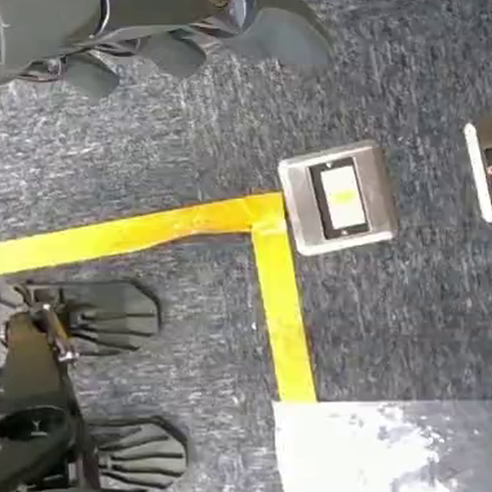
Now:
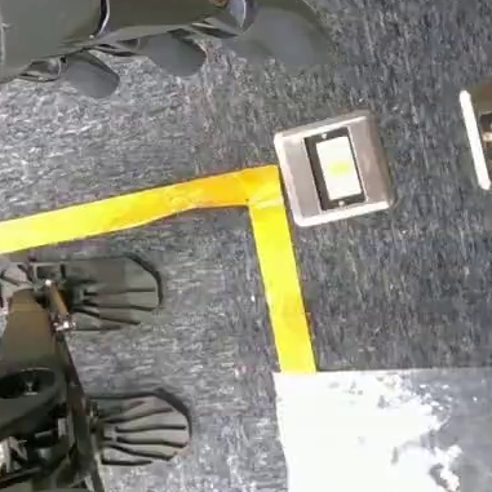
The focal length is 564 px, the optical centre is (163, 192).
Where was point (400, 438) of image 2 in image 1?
[400, 470]
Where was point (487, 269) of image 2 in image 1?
[489, 301]
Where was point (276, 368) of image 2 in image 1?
[276, 397]
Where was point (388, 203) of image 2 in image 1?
[391, 233]
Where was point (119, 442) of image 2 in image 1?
[114, 470]
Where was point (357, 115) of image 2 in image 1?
[362, 145]
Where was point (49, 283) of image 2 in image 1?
[47, 307]
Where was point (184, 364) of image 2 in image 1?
[182, 391]
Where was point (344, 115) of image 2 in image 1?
[349, 144]
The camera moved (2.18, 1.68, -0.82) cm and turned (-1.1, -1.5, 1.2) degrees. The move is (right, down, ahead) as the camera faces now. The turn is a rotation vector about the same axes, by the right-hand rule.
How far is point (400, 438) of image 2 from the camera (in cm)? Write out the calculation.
Match in image 1: (400, 470)
Lens distortion: small
Without the rotation = (400, 470) rotated by (1.1, 1.5, -1.2) degrees = (421, 455)
Shift in x = 421 - 400 = 21 px
Pixels from centre = 421 - 163 = 258 px
Depth = (focal length * move right - pixels from centre * move ahead) / shift = (564 * 2.18 - 258 * (-0.82)) / 21 = (1229.52 - (-211.56)) / 21 = 1441.08 / 21 = 68.6 cm
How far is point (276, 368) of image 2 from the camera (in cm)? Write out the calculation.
Match in image 1: (276, 397)
Lens distortion: small
Without the rotation = (276, 397) rotated by (1.1, 1.5, -1.2) degrees = (295, 383)
Shift in x = 295 - 276 = 19 px
Pixels from centre = 295 - 163 = 132 px
Depth = (focal length * move right - pixels from centre * move ahead) / shift = (564 * 2.18 - 132 * (-0.82)) / 19 = (1229.52 - (-108.24)) / 19 = 1337.76 / 19 = 70.4 cm
